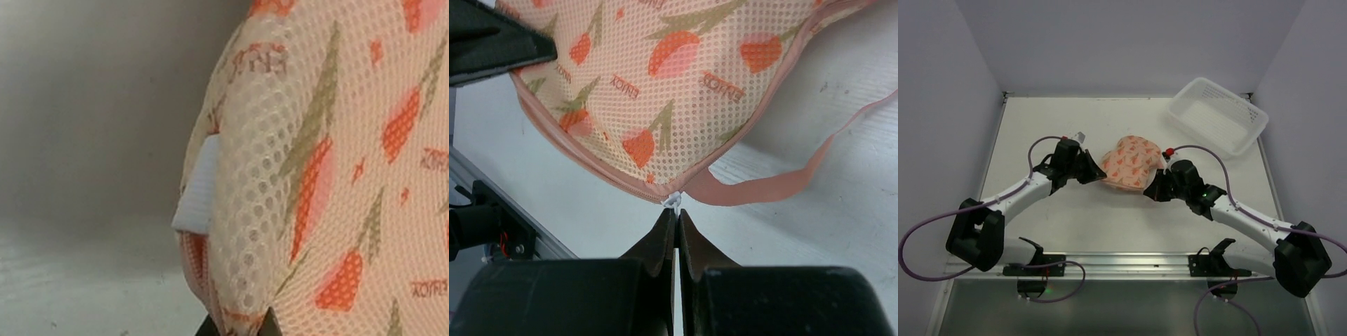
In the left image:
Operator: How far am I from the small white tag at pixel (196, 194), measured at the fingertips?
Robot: Around 0.042 metres to the small white tag at pixel (196, 194).
